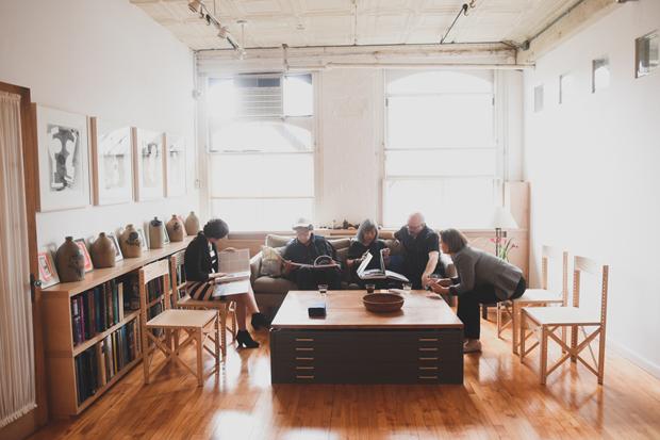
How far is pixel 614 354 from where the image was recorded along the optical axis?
4391 millimetres

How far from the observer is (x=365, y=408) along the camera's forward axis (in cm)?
336

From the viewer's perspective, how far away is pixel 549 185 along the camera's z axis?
5.85 metres

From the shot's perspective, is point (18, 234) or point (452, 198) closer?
point (18, 234)

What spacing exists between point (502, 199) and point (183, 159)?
459 cm

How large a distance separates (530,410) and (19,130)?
4056 mm

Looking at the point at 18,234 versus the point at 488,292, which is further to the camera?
the point at 488,292

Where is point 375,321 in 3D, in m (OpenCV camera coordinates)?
(0.37, 0.82, 3.69)

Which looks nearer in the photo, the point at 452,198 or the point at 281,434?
the point at 281,434

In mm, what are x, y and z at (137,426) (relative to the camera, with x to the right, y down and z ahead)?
(-1338, 1439, 3174)

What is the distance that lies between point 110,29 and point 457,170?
4.87 m

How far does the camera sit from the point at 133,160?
4773mm

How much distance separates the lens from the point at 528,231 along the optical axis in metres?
6.46

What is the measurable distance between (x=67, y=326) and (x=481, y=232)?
5354 mm

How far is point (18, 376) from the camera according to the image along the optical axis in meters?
2.99

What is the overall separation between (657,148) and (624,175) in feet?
1.57

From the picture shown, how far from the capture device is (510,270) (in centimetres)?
435

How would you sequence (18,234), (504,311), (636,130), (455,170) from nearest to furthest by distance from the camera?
(18,234) < (636,130) < (504,311) < (455,170)

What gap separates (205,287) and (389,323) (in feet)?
6.23

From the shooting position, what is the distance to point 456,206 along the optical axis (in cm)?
691

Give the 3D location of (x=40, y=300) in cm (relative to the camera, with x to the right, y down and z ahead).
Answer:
(-204, 57, 322)

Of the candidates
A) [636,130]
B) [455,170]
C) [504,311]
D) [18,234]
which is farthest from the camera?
[455,170]

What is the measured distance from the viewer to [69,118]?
12.1 feet
